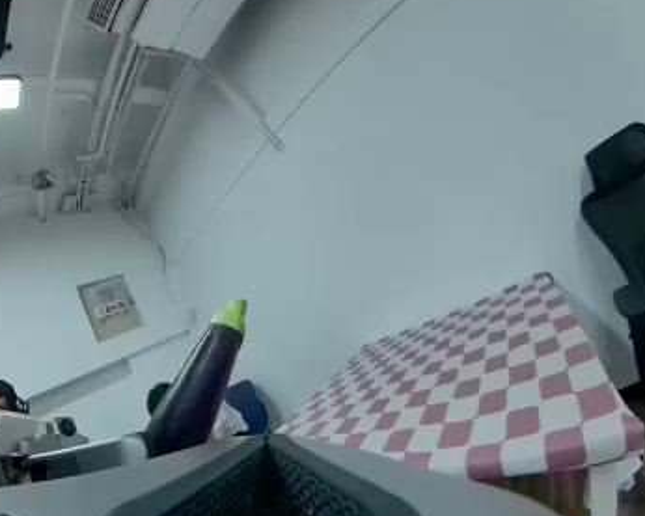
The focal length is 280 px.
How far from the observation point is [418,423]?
1.983ft

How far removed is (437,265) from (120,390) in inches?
97.03

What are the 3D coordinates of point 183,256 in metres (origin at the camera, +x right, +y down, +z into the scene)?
(-1.278, -0.039, 2.409)

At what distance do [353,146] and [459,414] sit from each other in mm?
1300

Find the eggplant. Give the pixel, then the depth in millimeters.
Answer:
(198, 380), 163 millimeters

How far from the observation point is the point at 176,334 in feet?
7.710

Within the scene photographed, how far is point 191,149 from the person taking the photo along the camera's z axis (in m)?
2.087

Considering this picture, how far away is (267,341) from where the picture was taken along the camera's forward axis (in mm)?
2031

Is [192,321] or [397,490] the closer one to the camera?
[397,490]

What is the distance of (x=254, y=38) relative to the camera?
5.310 ft

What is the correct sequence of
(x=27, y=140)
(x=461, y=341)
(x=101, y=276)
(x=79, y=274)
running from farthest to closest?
1. (x=101, y=276)
2. (x=79, y=274)
3. (x=27, y=140)
4. (x=461, y=341)

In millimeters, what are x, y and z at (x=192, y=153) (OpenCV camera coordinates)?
(-1015, -874, 2085)

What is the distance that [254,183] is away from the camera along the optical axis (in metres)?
1.841

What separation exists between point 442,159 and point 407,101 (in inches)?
12.71

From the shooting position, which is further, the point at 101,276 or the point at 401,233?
the point at 101,276

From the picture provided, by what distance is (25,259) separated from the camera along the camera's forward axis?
5.253 ft

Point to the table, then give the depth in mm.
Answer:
(494, 384), 596 mm

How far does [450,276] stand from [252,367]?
1.684 metres

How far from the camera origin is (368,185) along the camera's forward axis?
57.63 inches
